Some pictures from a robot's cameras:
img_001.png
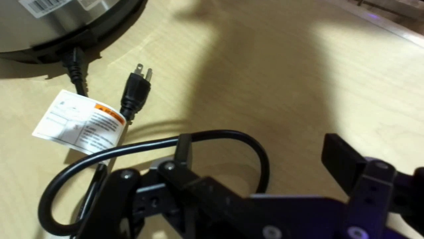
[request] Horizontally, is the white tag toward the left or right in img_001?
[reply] left
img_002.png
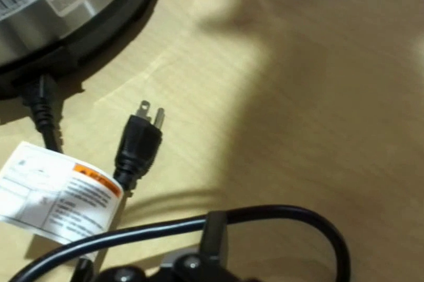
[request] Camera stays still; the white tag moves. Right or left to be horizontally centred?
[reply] right
